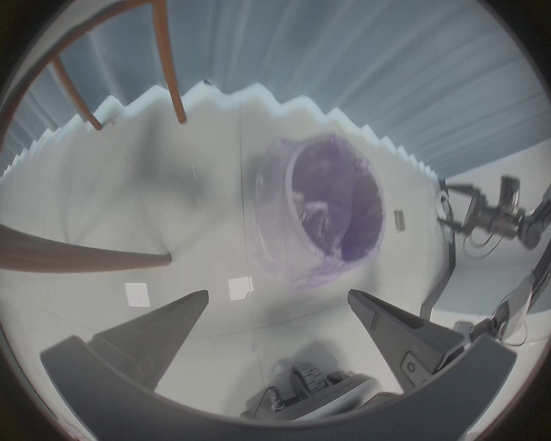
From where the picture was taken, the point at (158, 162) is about 33.7 cm away.
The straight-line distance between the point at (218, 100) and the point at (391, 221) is 93.0 cm.
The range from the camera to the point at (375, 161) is 66.1 cm.
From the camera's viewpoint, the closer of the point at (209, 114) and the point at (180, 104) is the point at (180, 104).
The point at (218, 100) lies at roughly 41.6 cm from the camera.
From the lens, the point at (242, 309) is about 36.1 cm away.
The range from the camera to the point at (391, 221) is 64.2 cm.
